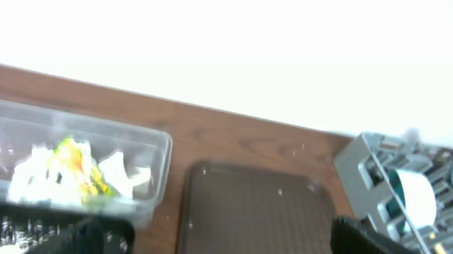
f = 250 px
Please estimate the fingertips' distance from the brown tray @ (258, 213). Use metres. Roughly 0.39 metres.
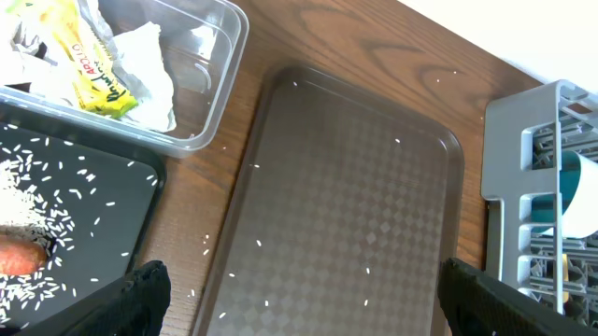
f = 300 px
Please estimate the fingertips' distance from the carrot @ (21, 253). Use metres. Roughly 0.26 metres.
